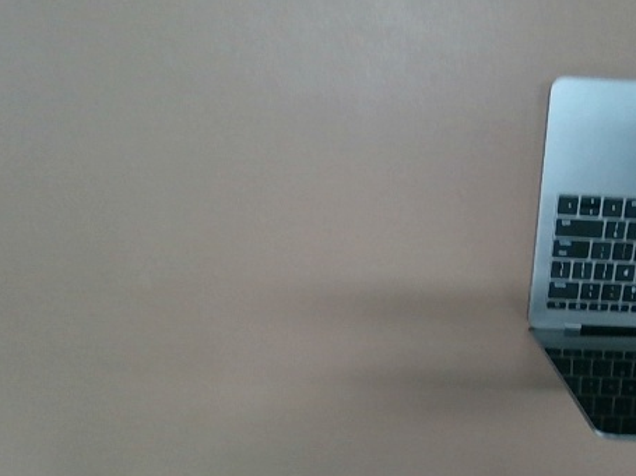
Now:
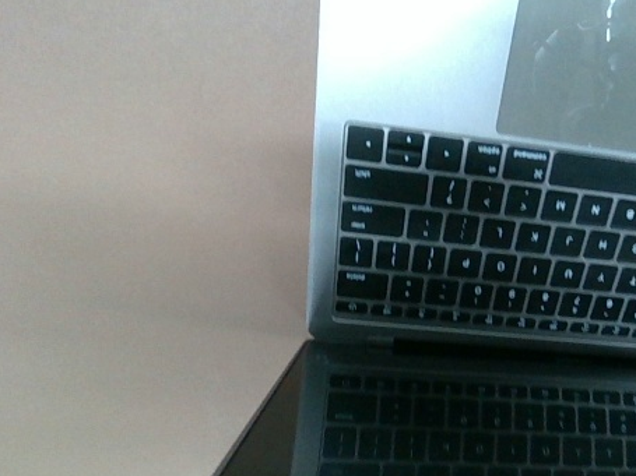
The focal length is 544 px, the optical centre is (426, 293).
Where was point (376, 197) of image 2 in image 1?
[573, 235]
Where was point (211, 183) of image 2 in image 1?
[478, 234]
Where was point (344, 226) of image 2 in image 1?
[554, 254]
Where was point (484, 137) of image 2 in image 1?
[634, 196]
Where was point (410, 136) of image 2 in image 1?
[593, 199]
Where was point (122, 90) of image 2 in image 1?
[435, 185]
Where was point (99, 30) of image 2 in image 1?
[429, 156]
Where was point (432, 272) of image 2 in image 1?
[605, 279]
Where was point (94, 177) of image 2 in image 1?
[413, 235]
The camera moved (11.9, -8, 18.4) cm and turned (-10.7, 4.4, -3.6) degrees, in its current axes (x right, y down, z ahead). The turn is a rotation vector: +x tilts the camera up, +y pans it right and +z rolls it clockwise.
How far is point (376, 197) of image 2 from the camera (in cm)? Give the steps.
In image 1: (573, 235)
Lens distortion: small
Without the rotation = (573, 235) rotated by (10.7, -4.4, 3.6) degrees = (540, 139)
Parallax in x = 540 − 376 = 164 px
Pixels from centre = 540 − 426 = 114 px
Depth = (focal length × move right − pixels from centre × move ahead) / parallax = (544 × 11.9 − 114 × 18.4) / 164 = (6473.6 − 2097.6) / 164 = 4376 / 164 = 26.7 cm
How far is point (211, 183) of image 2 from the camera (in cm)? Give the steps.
In image 1: (478, 234)
Lens distortion: small
Without the rotation = (478, 234) rotated by (10.7, -4.4, 3.6) degrees = (444, 131)
Parallax in x = 444 − 211 = 233 px
Pixels from centre = 444 − 426 = 18 px
Depth = (focal length × move right − pixels from centre × move ahead) / parallax = (544 × 11.9 − 18 × 18.4) / 233 = (6473.6 − 331.2) / 233 = 6142.4 / 233 = 26.4 cm
